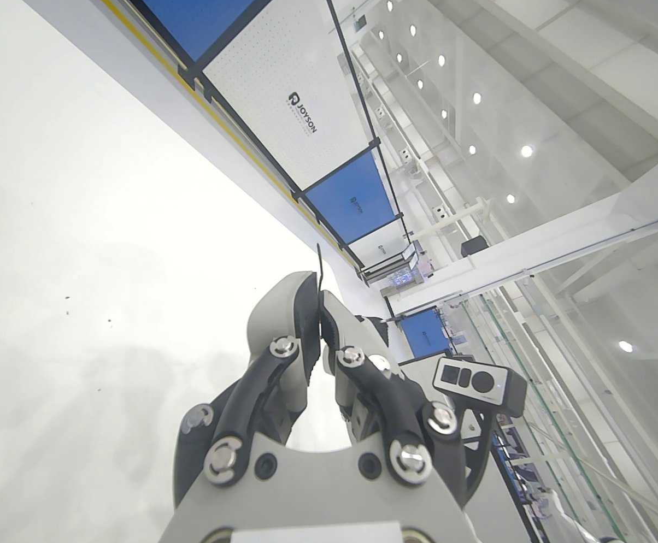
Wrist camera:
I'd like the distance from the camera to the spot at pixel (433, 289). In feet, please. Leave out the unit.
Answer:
13.8
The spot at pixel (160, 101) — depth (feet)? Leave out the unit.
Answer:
4.6
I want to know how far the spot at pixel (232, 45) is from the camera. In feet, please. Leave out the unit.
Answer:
5.6
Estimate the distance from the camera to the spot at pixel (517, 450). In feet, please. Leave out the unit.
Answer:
14.6
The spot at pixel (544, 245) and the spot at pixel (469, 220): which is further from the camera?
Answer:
spot at pixel (469, 220)
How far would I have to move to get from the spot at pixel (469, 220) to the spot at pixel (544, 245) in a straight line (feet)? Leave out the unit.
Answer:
6.1
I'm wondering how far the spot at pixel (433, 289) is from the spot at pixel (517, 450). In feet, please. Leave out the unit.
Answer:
11.7
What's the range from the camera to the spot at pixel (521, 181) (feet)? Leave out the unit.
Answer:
14.5
